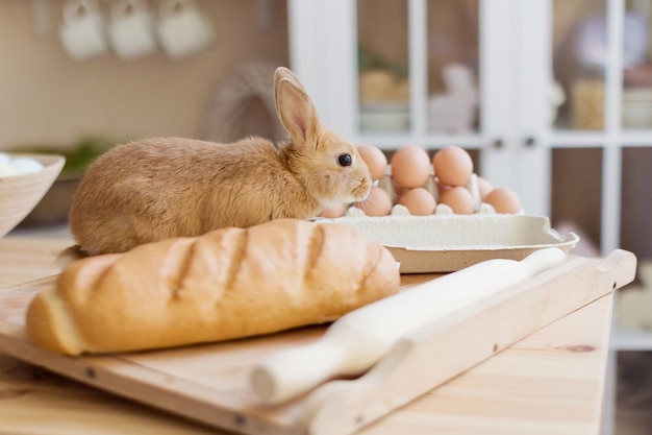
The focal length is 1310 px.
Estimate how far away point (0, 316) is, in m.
1.06
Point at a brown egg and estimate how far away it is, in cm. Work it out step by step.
Location: (410, 166)
Edges: (409, 187), (411, 145)
Apparent span = sqrt((411 - 409)^2 + (187 - 145)^2) = 42 px
Actual span ≈ 4.2 cm
Distance from the camera = focal length * actual span / apparent span = 1310 * 4.2 / 42 = 131.0 cm
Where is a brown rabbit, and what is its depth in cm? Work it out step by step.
Location: (216, 180)
Edges: (70, 214), (355, 149)
Apparent span = sqrt((355 - 70)^2 + (214 - 149)^2) = 292 px
Actual span ≈ 25.9 cm
Distance from the camera = focal length * actual span / apparent span = 1310 * 25.9 / 292 = 116.2 cm
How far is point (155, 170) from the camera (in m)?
1.15
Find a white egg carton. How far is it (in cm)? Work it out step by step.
Location: (456, 237)
Edges: (319, 220), (577, 239)
Apparent span = sqrt((577 - 319)^2 + (239 - 220)^2) = 259 px
Actual span ≈ 24.6 cm
Distance from the camera = focal length * actual span / apparent span = 1310 * 24.6 / 259 = 124.4 cm
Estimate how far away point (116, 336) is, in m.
0.97
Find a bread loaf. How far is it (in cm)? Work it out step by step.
Location: (210, 288)
Edges: (26, 319), (392, 260)
Apparent span = sqrt((392 - 26)^2 + (319 - 260)^2) = 371 px
Actual span ≈ 28.4 cm
Distance from the camera = focal length * actual span / apparent span = 1310 * 28.4 / 371 = 100.3 cm
